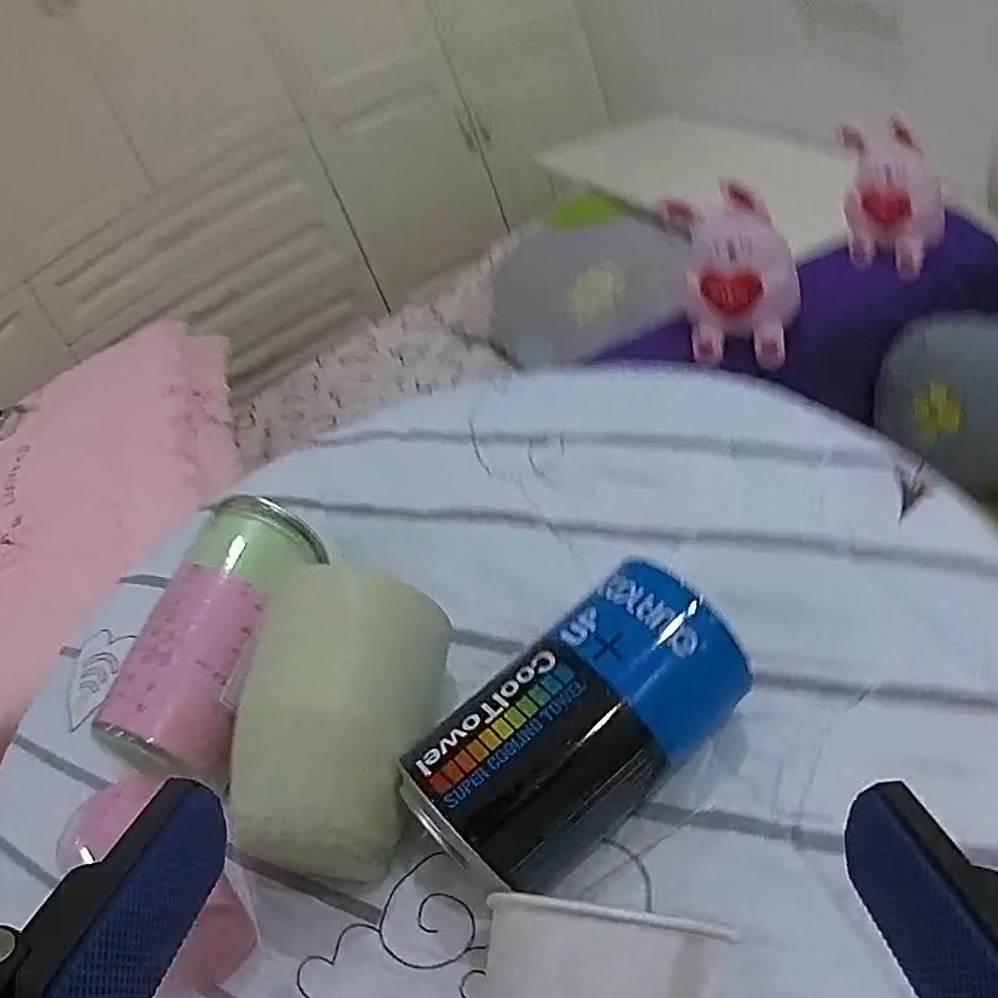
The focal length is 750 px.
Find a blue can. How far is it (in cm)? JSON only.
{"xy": [567, 739], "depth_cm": 21.8}
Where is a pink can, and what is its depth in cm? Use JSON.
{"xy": [171, 700], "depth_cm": 27.7}
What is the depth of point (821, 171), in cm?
111.7
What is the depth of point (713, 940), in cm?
17.1
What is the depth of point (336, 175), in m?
1.64
